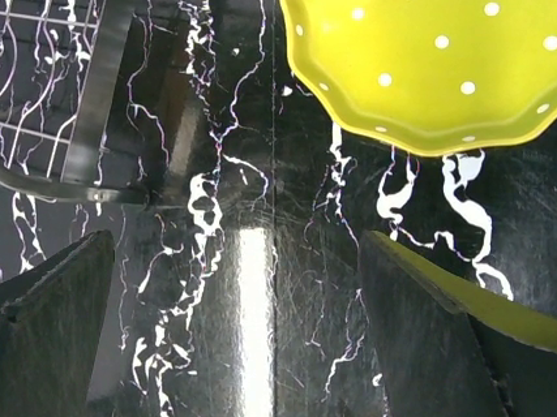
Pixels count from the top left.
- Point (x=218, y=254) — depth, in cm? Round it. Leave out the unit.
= 36
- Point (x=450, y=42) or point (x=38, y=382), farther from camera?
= point (x=450, y=42)
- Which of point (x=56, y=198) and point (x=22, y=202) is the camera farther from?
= point (x=22, y=202)
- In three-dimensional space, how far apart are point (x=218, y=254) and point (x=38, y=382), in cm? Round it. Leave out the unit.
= 26
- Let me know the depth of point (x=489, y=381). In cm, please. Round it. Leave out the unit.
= 8
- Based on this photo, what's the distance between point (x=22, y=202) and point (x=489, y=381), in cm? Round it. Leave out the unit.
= 41
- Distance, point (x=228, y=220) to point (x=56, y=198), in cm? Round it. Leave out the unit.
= 12
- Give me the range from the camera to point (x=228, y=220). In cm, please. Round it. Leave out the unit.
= 35
